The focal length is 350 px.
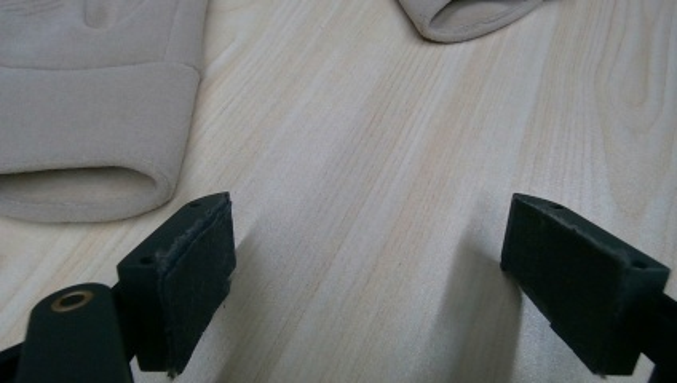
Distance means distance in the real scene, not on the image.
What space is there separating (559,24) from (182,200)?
175 millimetres

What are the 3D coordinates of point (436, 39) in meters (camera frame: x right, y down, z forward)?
(0.042, -0.066, 0.148)

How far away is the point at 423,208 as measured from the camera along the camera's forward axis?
4.44 inches

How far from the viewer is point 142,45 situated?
13.9 cm

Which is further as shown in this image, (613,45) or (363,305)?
(613,45)

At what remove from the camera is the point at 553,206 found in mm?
79

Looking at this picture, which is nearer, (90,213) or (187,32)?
(90,213)

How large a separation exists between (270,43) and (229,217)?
0.312ft

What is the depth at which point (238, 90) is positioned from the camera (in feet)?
0.449

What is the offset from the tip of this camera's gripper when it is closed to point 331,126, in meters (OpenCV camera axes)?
(-0.012, -0.031, 0.015)

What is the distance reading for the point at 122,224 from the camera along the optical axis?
0.360 ft

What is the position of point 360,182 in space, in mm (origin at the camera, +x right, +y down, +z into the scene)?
(7, -3, 117)

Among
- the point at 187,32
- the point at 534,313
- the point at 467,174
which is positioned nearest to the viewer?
the point at 534,313

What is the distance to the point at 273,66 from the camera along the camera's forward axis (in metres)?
0.143

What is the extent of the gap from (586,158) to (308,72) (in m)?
0.108

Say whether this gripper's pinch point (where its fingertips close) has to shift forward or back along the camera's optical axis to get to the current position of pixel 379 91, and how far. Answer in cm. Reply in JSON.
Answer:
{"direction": "forward", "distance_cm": 2.3}

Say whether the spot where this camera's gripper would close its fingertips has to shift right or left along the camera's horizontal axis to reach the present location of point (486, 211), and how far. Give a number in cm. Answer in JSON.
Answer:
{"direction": "right", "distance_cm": 3.8}

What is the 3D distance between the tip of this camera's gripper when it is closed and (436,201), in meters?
0.023

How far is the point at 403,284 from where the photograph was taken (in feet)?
0.333

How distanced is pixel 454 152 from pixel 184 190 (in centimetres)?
9.4

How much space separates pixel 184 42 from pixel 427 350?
14.4cm

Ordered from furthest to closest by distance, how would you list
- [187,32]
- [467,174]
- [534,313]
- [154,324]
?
[187,32] > [467,174] > [534,313] > [154,324]

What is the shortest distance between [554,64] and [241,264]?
14.6 centimetres

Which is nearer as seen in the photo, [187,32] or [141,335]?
[141,335]

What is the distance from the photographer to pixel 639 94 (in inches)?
5.34

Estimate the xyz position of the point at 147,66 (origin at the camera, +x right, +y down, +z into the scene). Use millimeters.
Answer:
(-73, -48, 132)

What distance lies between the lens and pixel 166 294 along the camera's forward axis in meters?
0.060
